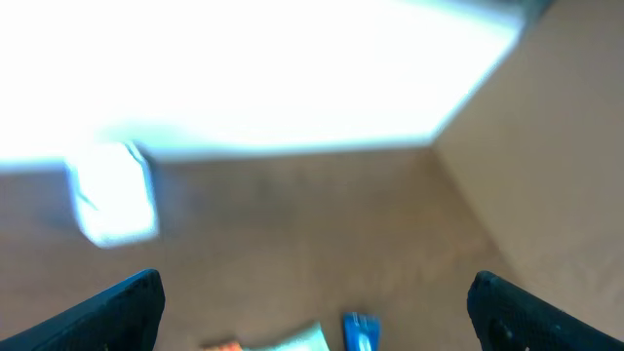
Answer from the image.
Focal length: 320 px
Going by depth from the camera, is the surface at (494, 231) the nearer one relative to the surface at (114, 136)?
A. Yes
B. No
B. No
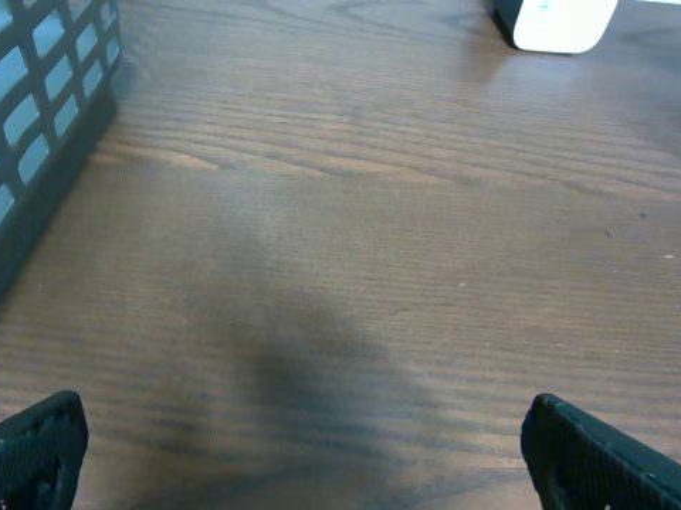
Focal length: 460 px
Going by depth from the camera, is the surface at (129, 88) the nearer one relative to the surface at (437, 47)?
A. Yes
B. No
A. Yes
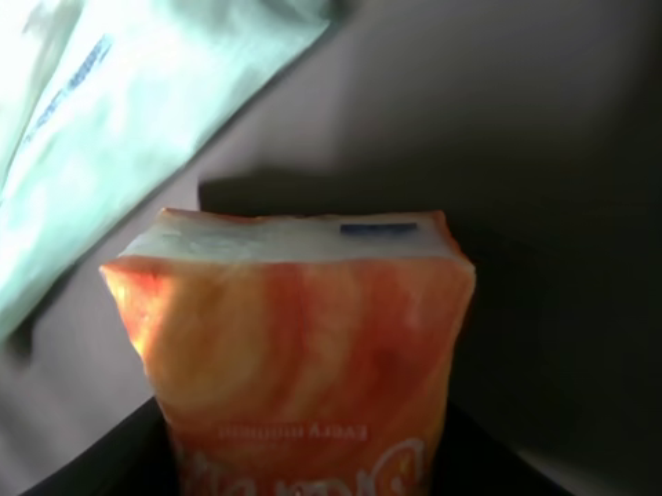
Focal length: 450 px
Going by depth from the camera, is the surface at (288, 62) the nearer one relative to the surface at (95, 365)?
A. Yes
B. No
A. Yes
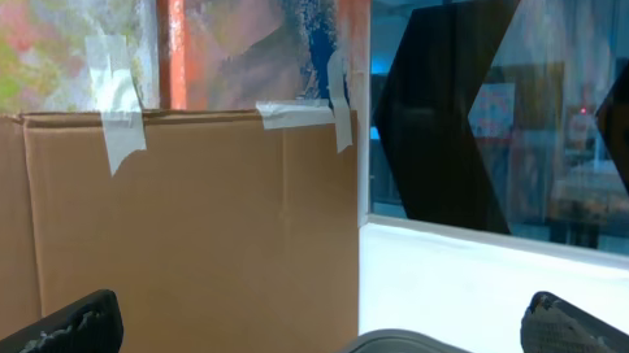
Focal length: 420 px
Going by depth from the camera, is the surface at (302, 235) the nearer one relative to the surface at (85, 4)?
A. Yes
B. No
B. No
